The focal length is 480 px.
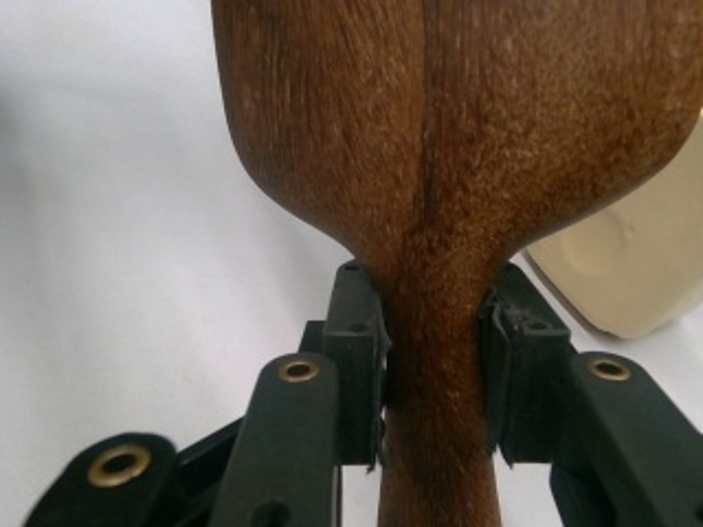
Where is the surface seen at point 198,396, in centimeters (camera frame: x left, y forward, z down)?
(5.2, 16.8, 4.6)

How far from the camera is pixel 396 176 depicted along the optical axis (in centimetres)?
8.2

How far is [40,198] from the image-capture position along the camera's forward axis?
0.215m

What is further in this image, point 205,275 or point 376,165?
point 205,275

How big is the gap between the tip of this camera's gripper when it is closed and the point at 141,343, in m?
0.116

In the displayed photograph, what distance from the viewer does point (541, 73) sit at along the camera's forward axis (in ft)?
0.244

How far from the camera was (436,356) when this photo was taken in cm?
8.0

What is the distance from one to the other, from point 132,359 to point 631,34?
6.79 inches

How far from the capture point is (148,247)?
21.0 centimetres

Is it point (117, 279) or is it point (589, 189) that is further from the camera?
point (117, 279)

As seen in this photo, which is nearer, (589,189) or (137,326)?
(589,189)

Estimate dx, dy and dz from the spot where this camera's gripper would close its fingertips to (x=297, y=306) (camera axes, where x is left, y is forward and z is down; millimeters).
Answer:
(39, 93, 12)

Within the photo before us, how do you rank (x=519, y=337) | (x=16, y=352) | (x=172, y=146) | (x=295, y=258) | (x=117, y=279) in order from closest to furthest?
(x=519, y=337), (x=16, y=352), (x=117, y=279), (x=295, y=258), (x=172, y=146)

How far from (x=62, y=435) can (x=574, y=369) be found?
0.496 feet

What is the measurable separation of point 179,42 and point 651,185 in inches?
12.27

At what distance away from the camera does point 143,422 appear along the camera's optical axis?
0.519 ft

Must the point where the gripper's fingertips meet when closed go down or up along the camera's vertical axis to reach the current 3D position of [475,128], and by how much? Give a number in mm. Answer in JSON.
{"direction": "up", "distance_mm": 29}

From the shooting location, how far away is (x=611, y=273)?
0.209 m

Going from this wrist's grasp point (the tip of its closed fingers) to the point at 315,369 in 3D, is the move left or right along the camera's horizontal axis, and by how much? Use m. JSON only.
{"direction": "left", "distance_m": 0.022}

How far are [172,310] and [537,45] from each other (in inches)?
6.37

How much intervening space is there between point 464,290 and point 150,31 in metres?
0.347

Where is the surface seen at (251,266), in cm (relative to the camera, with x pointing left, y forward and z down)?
(4.4, 21.4, 0.1)

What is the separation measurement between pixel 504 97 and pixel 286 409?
0.058 metres

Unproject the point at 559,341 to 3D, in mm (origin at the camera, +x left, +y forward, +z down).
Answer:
(-32, 70, 12)

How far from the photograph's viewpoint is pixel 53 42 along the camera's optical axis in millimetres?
304

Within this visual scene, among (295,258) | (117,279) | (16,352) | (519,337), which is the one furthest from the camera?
(295,258)

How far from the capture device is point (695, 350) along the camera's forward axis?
238mm
